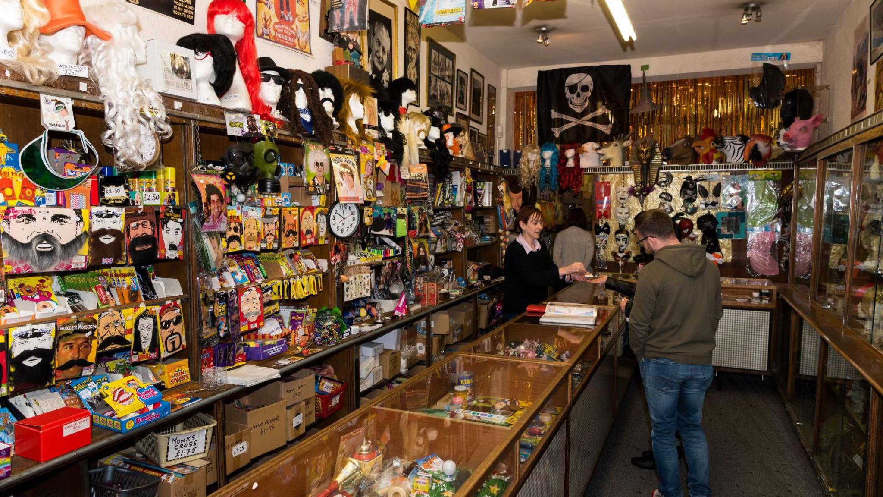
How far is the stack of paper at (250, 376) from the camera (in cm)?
285.9
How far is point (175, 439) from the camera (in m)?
2.590
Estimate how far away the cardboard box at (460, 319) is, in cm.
555.9
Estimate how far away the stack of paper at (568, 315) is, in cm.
381.8
